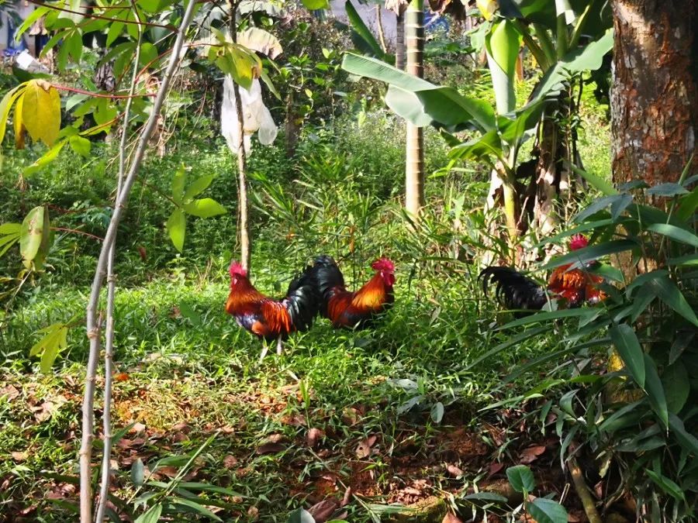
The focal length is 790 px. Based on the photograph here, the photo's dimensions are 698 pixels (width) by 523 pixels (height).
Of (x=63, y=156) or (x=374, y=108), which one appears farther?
(x=374, y=108)

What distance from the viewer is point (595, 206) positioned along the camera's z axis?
225 centimetres

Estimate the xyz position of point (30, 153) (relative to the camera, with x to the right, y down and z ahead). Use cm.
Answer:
(-332, -112, 820)

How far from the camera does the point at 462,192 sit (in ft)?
20.5

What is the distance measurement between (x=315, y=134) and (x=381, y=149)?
1.03 meters

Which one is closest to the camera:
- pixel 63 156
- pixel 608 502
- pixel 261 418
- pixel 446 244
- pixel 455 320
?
pixel 608 502

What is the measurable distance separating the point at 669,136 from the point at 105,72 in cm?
668

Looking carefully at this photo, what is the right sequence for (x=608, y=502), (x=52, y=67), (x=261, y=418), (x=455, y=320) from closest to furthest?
(x=608, y=502) → (x=261, y=418) → (x=455, y=320) → (x=52, y=67)

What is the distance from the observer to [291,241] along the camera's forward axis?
523 centimetres

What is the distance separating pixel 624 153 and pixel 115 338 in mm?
2720

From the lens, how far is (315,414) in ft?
10.9

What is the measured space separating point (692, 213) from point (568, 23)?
3092mm

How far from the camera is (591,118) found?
10367 mm

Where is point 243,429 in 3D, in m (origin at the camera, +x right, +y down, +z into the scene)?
(-0.44, 0.69, 3.23)

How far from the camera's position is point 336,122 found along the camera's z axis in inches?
369

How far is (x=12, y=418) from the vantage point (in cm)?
321

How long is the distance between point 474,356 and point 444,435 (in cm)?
53

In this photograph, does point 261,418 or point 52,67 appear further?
point 52,67

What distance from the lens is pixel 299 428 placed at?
10.6ft

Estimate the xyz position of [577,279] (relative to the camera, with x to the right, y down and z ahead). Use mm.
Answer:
(1093, 85, 3764)

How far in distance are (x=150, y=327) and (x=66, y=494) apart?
1701mm

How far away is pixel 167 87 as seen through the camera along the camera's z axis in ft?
4.91

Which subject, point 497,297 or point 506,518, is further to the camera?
point 497,297
